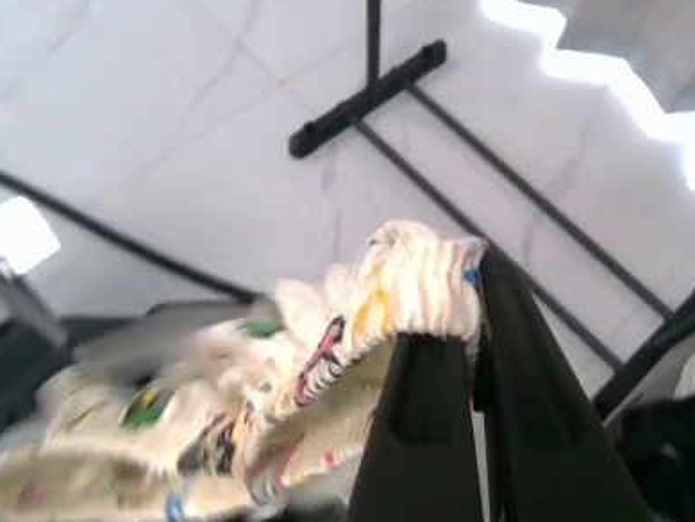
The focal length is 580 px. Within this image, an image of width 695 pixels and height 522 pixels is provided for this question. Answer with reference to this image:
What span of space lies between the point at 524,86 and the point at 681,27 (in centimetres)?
31.9

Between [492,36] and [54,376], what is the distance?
1117mm

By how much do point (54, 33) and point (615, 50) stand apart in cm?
117.1

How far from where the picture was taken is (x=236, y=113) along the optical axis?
1168 millimetres

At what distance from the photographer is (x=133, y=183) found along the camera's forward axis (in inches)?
43.17

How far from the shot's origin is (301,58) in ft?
4.03

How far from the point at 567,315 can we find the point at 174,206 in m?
0.72

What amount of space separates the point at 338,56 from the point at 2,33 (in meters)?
0.66

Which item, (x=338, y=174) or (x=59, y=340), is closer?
(x=59, y=340)

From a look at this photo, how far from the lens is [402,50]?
124.0 centimetres

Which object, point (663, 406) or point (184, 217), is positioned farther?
point (184, 217)

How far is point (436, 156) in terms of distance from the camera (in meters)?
1.13

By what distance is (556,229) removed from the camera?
1.05 m

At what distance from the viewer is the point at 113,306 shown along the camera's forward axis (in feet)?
3.27

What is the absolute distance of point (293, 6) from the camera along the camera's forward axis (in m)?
1.29

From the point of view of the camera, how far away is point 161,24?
126.0cm

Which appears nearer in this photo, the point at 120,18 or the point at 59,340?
the point at 59,340

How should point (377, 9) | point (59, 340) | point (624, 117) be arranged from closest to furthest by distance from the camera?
point (59, 340), point (377, 9), point (624, 117)

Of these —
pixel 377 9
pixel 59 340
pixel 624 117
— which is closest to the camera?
pixel 59 340

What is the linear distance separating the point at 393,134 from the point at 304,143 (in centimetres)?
17.8

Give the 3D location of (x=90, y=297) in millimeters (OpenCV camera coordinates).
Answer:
(-422, 61, 1000)

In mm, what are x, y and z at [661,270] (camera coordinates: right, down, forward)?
(581, 17, 1017)

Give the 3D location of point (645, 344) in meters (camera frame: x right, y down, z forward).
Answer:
(0.519, 0.144, 0.956)
